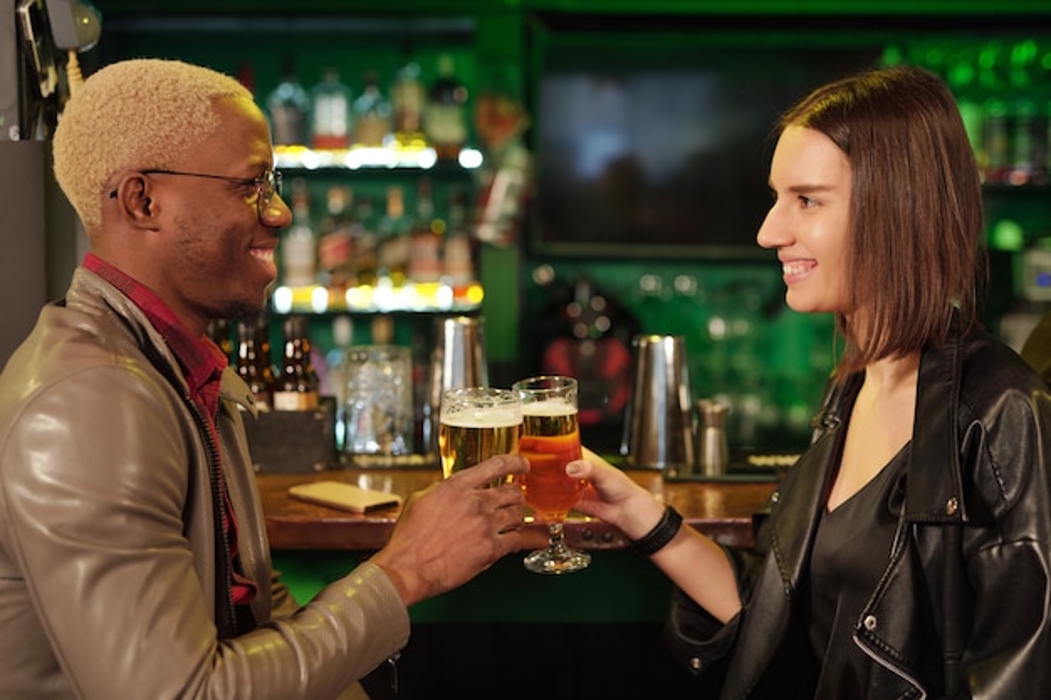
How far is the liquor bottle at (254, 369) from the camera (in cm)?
272.5
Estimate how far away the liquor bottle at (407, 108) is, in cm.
528.1
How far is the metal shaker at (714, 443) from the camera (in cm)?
271.1
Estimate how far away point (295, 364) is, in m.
2.684
